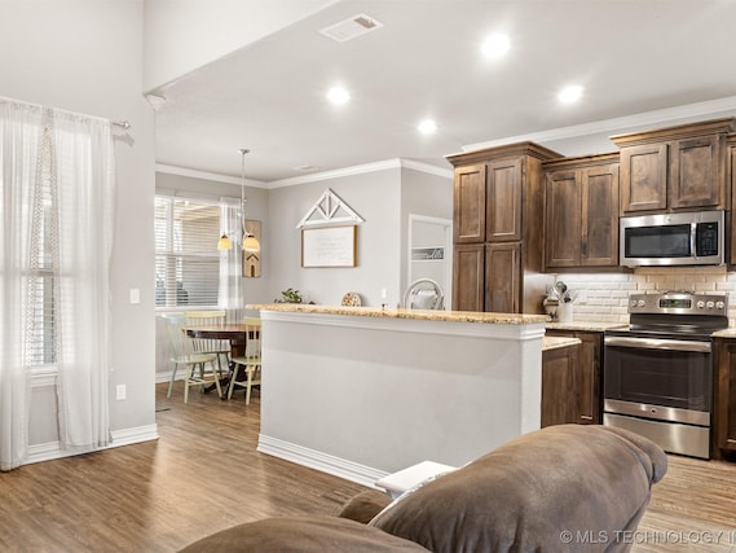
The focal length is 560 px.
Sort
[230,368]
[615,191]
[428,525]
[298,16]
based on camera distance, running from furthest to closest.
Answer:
[230,368], [615,191], [298,16], [428,525]

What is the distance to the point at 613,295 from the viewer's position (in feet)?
16.5

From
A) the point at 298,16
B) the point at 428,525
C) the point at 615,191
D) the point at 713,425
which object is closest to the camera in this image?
the point at 428,525

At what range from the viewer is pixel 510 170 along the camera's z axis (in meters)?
5.08

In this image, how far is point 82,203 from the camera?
404 cm

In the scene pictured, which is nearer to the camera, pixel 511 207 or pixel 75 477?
pixel 75 477

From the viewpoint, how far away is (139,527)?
112 inches

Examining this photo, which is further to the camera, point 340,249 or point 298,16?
point 340,249

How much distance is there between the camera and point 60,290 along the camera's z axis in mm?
3951

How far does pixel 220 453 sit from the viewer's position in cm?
406

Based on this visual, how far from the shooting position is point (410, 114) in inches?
198

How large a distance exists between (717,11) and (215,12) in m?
3.03

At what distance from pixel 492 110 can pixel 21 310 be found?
392 cm

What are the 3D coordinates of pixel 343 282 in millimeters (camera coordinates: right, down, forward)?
(-324, 85, 7472)

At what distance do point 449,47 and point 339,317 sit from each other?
1862mm

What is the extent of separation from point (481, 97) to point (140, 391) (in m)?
3.58

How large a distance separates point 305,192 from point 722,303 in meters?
5.39

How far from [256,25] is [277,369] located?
2.27m

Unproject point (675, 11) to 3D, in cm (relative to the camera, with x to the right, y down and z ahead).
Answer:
(169, -145, 304)

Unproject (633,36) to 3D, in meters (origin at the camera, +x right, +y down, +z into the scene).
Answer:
(1.60, -1.45, 3.36)

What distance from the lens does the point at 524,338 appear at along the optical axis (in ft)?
9.10

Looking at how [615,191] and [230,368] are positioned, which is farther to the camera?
[230,368]

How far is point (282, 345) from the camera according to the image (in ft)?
13.1
